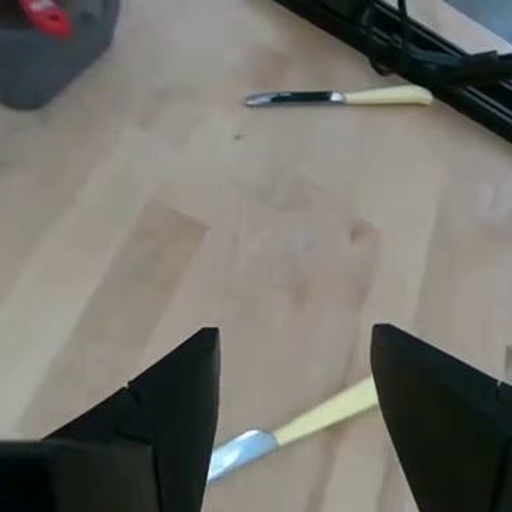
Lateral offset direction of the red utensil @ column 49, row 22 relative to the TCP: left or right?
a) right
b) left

b) left

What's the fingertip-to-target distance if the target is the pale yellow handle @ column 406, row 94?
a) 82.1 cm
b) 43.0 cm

b) 43.0 cm

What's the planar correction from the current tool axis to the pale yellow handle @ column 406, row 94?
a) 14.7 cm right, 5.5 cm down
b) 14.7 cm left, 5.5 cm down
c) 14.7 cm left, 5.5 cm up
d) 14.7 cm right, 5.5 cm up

d) 14.7 cm right, 5.5 cm up

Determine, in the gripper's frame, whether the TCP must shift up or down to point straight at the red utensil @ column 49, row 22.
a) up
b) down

a) up

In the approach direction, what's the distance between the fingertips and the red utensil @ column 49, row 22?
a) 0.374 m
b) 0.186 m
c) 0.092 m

b) 0.186 m

